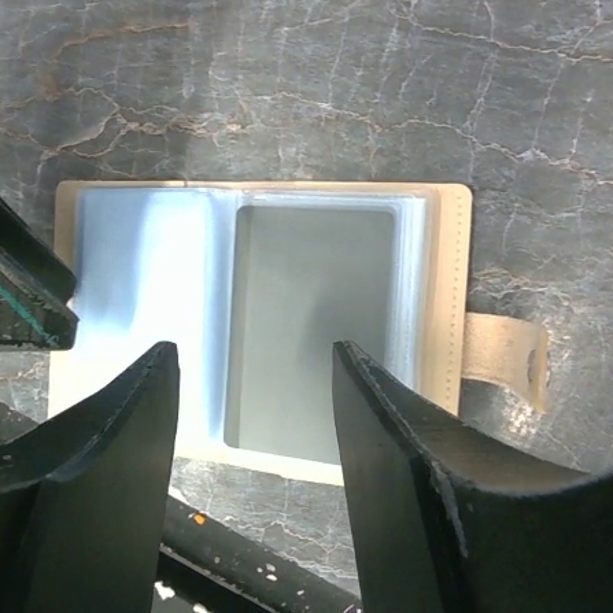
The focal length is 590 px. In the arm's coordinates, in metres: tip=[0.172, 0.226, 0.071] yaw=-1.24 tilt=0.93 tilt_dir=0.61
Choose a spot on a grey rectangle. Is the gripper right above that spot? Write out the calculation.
Grey rectangle: pixel (313, 255)
Spot straight below the gripper: (314, 335)
Offset right in the image ≈ 0.000 m
Offset up in the image ≈ 0.028 m
Image right, in the arm's axes = (cos(yaw), sin(yaw)) = (cos(-1.24), sin(-1.24)) = (0.325, -0.946)
Image up, in the arm's axes = (-sin(yaw), cos(yaw)) = (0.946, 0.325)
Move = offset right × image right + offset up × image up = 0.000 × (0.325, -0.946) + 0.028 × (0.946, 0.325) = (0.026, 0.009) m
Target = tip + move = (0.172, 0.226) + (0.026, 0.009) = (0.198, 0.235) m
Length of the move = √(0.026² + 0.009²) = 0.028 m
Lined up (within 0.02 m)? 0.028 ≥ 0.02, so no
